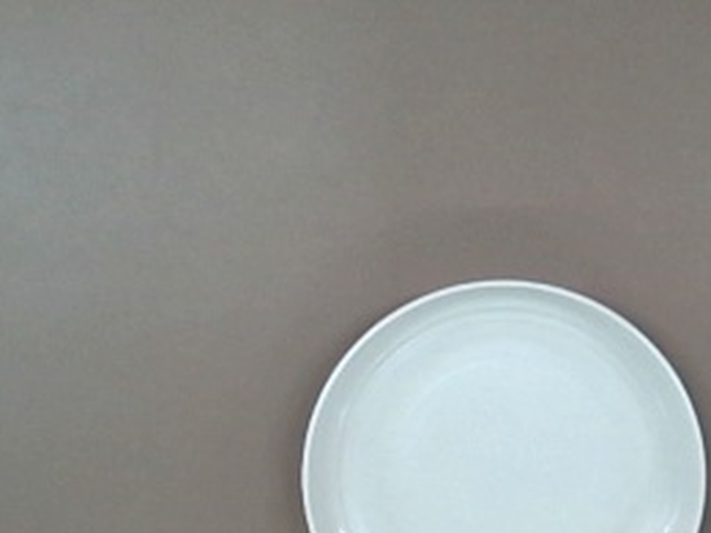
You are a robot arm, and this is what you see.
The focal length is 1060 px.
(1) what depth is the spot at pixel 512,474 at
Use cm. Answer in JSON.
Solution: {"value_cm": 52.3}
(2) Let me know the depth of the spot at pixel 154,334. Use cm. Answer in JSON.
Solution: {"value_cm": 55.7}
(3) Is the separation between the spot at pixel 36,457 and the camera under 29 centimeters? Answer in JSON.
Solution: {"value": false}
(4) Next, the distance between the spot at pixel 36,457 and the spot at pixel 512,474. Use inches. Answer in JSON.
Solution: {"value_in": 9.7}
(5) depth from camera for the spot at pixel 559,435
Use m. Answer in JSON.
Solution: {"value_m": 0.519}
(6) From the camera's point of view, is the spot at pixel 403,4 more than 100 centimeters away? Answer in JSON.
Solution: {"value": false}
